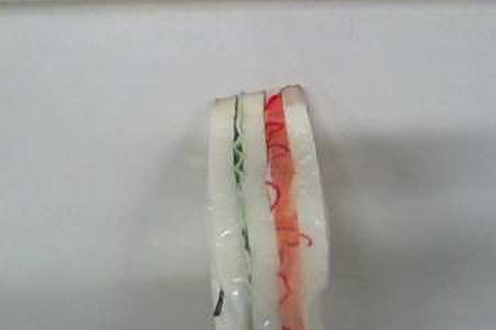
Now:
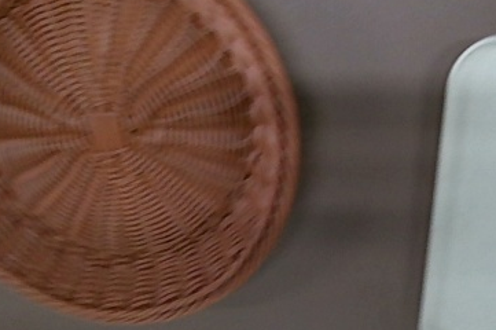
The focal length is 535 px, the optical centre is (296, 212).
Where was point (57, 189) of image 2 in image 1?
out of view
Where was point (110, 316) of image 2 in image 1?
out of view
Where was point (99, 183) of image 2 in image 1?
out of view
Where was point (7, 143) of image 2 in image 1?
out of view
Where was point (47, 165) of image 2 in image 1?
out of view
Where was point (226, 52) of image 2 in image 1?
out of view
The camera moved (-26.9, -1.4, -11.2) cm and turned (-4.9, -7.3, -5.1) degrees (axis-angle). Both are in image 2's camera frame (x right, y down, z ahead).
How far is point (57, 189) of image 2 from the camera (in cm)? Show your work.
In image 1: out of view, so can't triangulate
Estimated depth ~ 43.6 cm
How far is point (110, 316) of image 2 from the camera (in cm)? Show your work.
In image 1: out of view, so can't triangulate
Estimated depth ~ 42.6 cm
